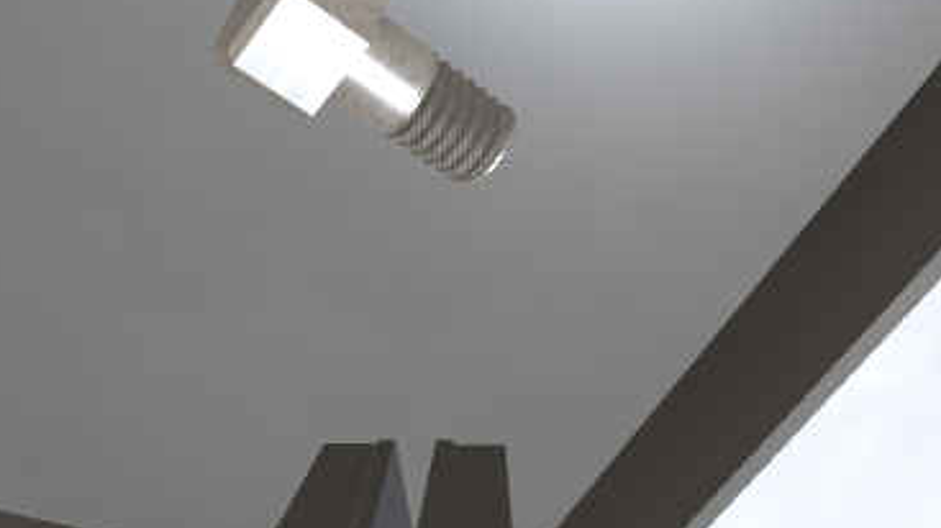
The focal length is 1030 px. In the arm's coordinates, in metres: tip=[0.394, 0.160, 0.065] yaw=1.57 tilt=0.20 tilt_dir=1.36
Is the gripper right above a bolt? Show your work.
Bolt: pixel (352, 55)
Where the gripper would land: (399, 61)
Error right in the picture ≈ -0.006 m
Error up in the picture ≈ 0.005 m
Picture right, in the arm's axes = (cos(yaw), sin(yaw)) = (cos(1.57), sin(1.57)) = (0.001, 1.000)
Picture up, in the arm's axes = (-sin(yaw), cos(yaw)) = (-1.000, 0.001)
Move = error right × picture right + error up × picture up = -0.006 × (0.001, 1.000) + 0.005 × (-1.000, 0.001) = (-0.005, -0.006) m
Target = tip + move = (0.394, 0.160) + (-0.005, -0.006) = (0.389, 0.154) m
Length of the move = √((-0.005)² + (-0.006)²) = 0.008 m
Lined up (within 0.02 m)? 0.008 < 0.02, so yes
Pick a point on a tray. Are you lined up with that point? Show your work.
Tray: pixel (539, 308)
Where the gripper would land: (399, 61)
Error right in the picture ≈ 0.021 m
Error up in the picture ≈ -0.065 m
Picture right, in the arm's axes = (cos(yaw), sin(yaw)) = (cos(1.57), sin(1.57)) = (0.001, 1.000)
Picture up, in the arm's axes = (-sin(yaw), cos(yaw)) = (-1.000, 0.001)
Move = error right × picture right + error up × picture up = 0.021 × (0.001, 1.000) + (-0.065) × (-1.000, 0.001) = (0.065, 0.021) m
Target = tip + move = (0.394, 0.160) + (0.065, 0.021) = (0.459, 0.181) m
Length of the move = √(0.065² + 0.021²) = 0.068 m
Lined up (within 0.02 m)? 0.068 ≥ 0.02, so no
